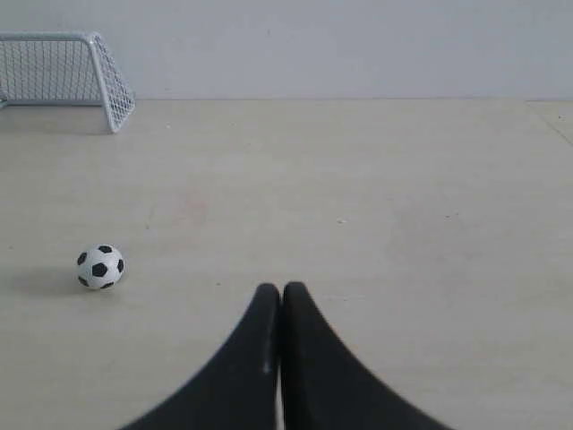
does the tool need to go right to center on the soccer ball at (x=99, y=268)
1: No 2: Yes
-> 1: No
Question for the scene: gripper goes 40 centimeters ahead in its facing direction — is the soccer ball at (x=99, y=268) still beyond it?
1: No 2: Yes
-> 1: No
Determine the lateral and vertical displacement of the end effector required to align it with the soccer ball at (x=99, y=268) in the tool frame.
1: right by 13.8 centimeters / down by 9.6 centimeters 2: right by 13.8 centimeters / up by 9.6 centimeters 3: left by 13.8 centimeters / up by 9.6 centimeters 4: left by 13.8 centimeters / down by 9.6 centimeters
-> 4: left by 13.8 centimeters / down by 9.6 centimeters
